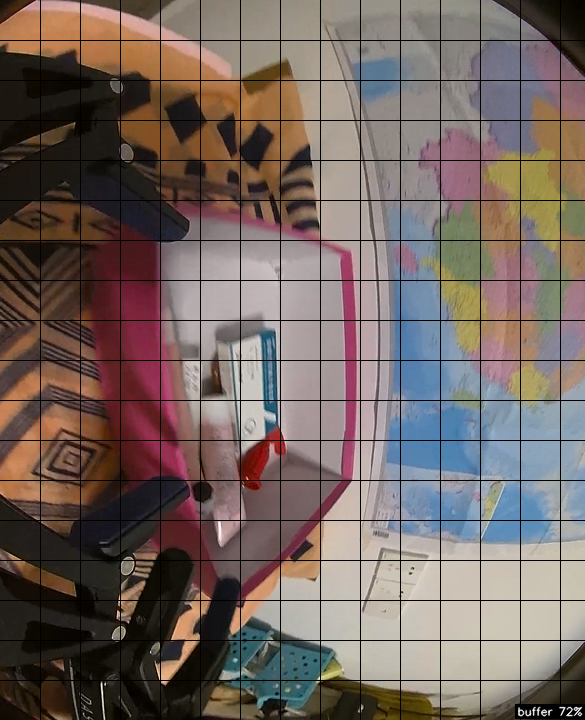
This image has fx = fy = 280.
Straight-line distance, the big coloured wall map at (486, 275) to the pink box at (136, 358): fourteen inches.
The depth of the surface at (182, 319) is ten inches.
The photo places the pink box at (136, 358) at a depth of five inches.
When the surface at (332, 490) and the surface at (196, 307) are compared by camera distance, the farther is the surface at (332, 490).
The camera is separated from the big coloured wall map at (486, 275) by ten inches.
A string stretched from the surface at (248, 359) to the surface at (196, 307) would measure three inches.
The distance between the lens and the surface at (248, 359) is ten inches.
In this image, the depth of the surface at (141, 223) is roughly three inches.
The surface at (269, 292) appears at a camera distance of fourteen inches.
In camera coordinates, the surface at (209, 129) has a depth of nine inches.
